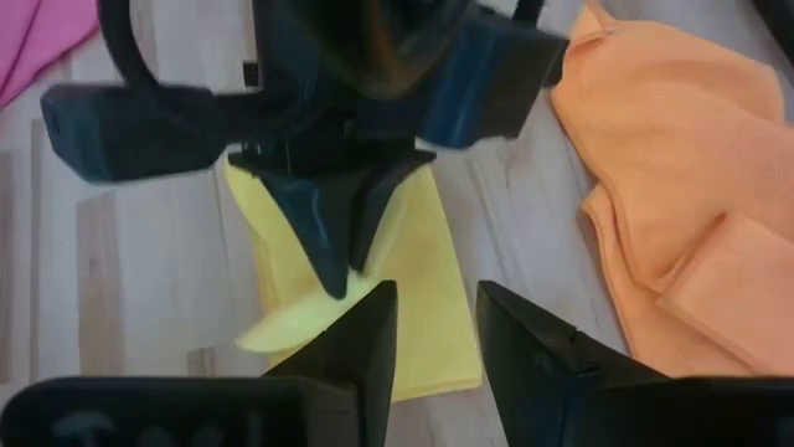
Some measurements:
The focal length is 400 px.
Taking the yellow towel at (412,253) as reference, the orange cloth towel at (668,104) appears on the right side in the photo.
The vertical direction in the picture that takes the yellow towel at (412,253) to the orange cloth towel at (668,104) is up.
